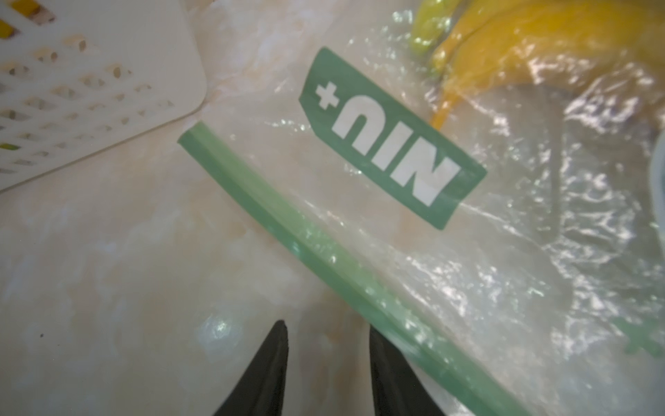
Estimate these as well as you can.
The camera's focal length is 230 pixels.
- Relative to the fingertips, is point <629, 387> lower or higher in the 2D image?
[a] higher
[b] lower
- [b] lower
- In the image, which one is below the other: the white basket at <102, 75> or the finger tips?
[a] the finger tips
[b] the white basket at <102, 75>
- [a] the finger tips
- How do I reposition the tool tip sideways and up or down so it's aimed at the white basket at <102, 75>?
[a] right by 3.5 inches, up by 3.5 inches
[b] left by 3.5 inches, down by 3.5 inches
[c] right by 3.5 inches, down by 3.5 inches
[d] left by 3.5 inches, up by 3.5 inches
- [d] left by 3.5 inches, up by 3.5 inches
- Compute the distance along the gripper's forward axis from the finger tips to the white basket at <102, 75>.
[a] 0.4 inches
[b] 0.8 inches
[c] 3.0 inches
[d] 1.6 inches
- [d] 1.6 inches
